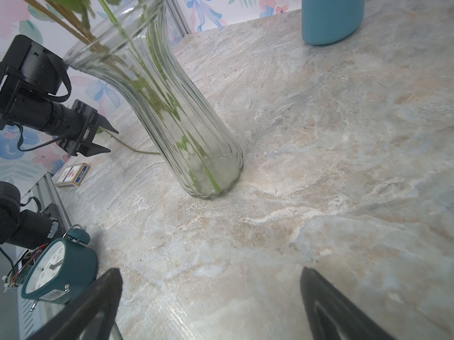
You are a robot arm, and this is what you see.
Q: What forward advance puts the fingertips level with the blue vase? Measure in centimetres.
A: 33.5 centimetres
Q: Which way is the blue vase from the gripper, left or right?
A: right
